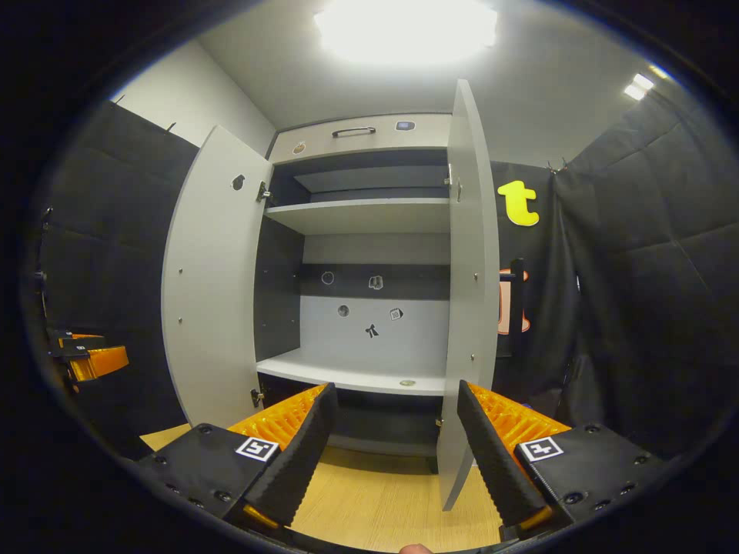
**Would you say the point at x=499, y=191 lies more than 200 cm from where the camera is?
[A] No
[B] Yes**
[A] No

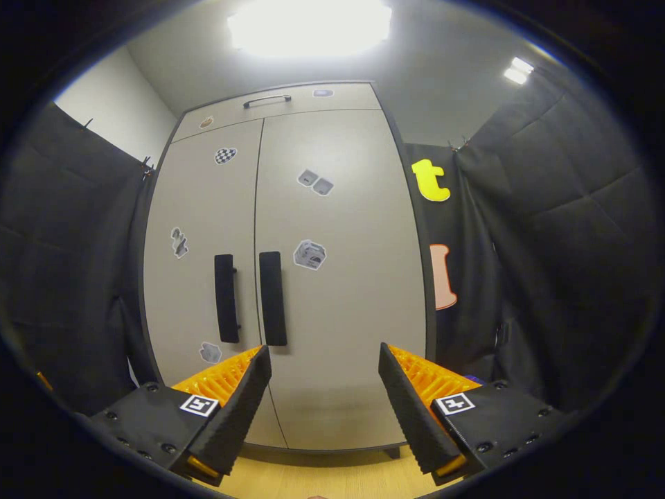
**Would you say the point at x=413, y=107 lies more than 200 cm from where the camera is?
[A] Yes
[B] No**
[B] No

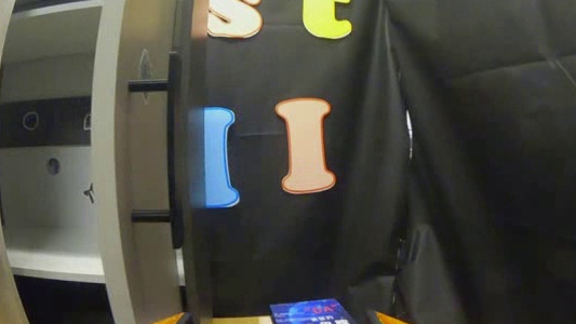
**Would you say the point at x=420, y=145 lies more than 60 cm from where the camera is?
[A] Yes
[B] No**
[A] Yes

